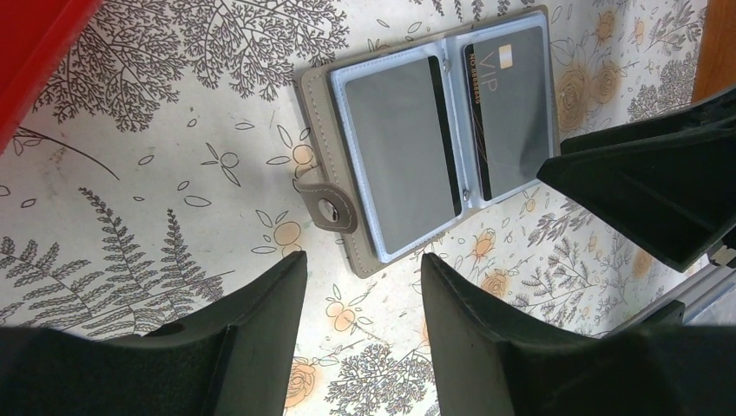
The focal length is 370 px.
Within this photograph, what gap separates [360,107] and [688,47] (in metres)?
0.34

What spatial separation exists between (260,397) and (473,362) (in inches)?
1.86

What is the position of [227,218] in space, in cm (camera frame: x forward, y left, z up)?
(15.6, 5.9, -0.3)

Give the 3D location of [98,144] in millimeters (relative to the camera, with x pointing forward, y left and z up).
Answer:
(128, 94, 23)

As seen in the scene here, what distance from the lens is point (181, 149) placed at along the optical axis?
0.14 meters

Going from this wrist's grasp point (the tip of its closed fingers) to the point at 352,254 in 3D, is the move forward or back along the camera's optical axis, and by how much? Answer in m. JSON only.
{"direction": "forward", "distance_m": 0.038}

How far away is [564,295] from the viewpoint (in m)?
0.31

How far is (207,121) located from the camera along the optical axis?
143mm

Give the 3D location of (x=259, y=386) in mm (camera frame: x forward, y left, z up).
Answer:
(83, 25, -39)

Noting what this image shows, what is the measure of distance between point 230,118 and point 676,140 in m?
0.19

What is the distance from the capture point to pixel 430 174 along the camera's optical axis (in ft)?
0.62

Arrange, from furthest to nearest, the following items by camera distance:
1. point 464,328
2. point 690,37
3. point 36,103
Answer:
point 690,37 > point 36,103 > point 464,328

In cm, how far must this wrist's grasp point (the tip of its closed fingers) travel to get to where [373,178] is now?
4.1

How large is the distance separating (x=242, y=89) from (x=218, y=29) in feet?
0.07

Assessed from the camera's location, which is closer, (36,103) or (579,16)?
(36,103)

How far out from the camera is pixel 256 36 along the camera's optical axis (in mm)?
145

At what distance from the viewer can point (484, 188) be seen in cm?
21.2

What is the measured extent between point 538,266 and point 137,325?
256 millimetres

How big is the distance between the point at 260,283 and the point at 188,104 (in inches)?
3.09

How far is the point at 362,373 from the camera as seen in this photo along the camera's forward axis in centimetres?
21.5

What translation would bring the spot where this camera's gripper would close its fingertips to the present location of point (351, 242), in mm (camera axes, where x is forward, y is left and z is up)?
(35, 7, 4)

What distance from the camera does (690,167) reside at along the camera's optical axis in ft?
0.55

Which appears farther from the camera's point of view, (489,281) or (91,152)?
(489,281)

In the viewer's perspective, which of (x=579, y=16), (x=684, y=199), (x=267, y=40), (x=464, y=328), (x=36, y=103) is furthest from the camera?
(x=579, y=16)

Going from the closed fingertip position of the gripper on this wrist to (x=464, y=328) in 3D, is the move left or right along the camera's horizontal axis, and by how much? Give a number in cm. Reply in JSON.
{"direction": "right", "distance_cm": 2.3}

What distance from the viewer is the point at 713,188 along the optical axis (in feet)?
0.54

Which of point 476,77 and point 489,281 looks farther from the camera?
point 489,281
